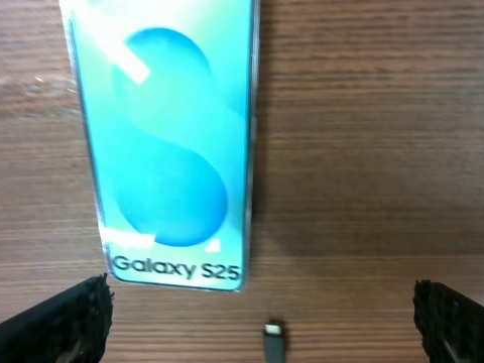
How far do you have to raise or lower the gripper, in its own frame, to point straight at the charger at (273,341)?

3.5 inches down

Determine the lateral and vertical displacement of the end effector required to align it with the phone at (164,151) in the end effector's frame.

1.7 inches to the left and 0.9 inches up

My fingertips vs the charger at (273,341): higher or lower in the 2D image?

higher

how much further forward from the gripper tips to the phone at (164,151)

2.3 inches

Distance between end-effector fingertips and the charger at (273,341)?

4.1 inches

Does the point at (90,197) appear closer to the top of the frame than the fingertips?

yes

